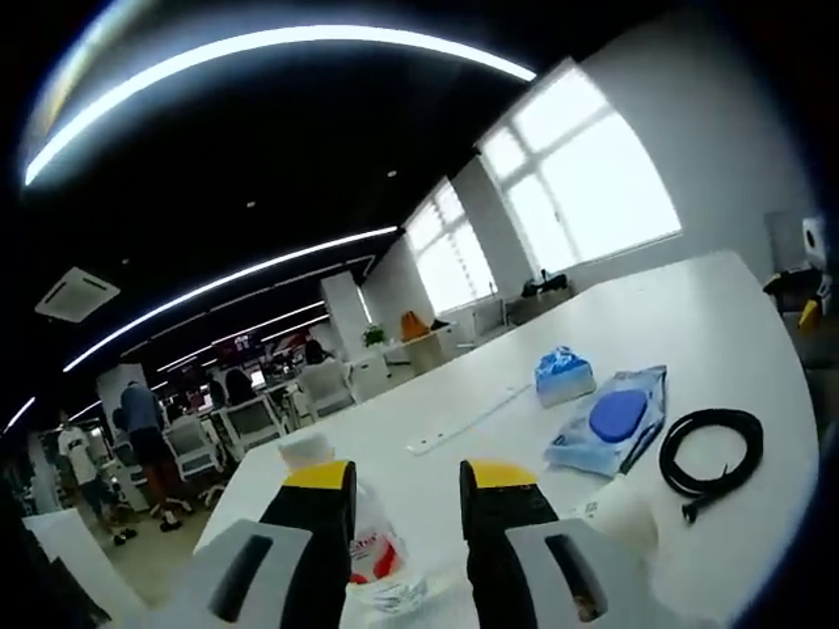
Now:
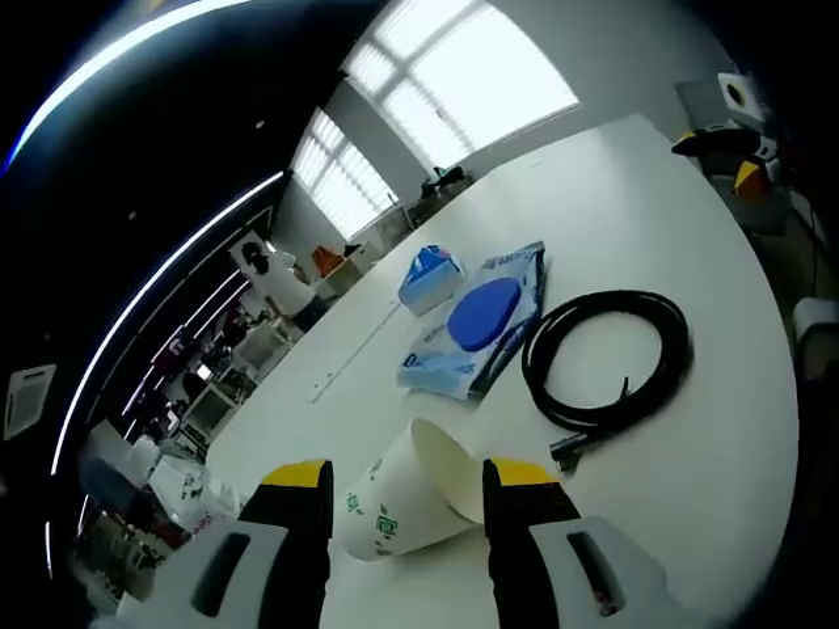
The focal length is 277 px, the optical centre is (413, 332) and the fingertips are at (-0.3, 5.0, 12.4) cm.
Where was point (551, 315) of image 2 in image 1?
[676, 423]
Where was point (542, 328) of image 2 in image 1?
[671, 431]
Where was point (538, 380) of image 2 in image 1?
[668, 464]
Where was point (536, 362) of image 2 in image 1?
[668, 453]
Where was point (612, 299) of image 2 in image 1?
[717, 414]
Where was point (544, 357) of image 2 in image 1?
[672, 449]
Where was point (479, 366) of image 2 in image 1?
[624, 452]
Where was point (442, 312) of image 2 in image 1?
[582, 407]
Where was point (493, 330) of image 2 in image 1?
[630, 428]
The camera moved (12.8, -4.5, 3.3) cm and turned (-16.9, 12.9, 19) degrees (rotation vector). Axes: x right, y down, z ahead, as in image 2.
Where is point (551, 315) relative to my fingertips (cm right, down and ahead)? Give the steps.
Match in image 1: (676, 423)
Lens distortion: large, but it mostly cancels out here
Corrected for the turn = (676, 423) rotated by (16.9, -12.9, -19) degrees = (576, 267)
Shift in y = 267 − 315 = -48 px
Pixels from centre = 267 − 332 = -65 px
Depth = (focal length × move down − pixels from centre × move ahead) / shift = (277 × (-4.5) − (-65) × 3.3) / (-48) = (-1246.5 − (-214.5)) / (-48) = -1032 / (-48) = 21.5 cm
Right of the camera ≈ 11.7 cm
Down from the camera ≈ -1.5 cm
Offset = (right, down, depth) − fingertips = (11.7, -1.5, 21.5) − (-0.3, 5.0, 12.4) = (12.0, -6.5, 9.1) cm
If I closed now, would that point be between the fingertips? no
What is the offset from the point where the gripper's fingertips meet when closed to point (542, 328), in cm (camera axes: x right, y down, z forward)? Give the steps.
Match in image 1: (671, 431)
Lens distortion: too large to triangulate
Depth by eye ≈ 22.3 cm
Right of the camera ≈ 11.2 cm
Down from the camera ≈ -0.4 cm
Offset = (right, down, depth) − fingertips = (11.2, -0.4, 22.3) − (-0.3, 5.0, 12.4) = (11.5, -5.4, 9.9) cm
If I closed now, would that point be between the fingertips? no
